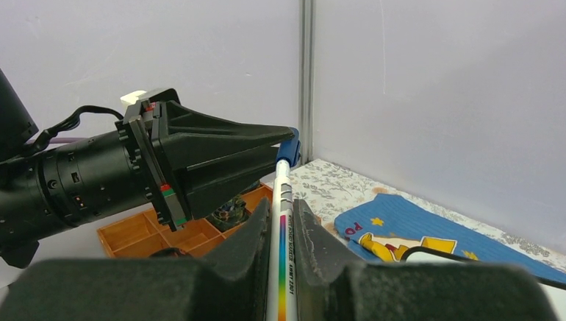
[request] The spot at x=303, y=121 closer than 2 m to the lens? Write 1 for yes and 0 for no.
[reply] 1
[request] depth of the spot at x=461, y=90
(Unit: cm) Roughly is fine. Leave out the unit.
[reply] 63
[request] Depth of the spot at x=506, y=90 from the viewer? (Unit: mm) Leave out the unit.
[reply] 572
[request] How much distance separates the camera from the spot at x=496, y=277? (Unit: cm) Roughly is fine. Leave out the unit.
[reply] 3
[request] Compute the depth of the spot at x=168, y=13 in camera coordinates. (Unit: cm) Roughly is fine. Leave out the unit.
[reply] 59
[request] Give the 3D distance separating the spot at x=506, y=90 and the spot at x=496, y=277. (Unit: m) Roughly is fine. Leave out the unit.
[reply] 0.68
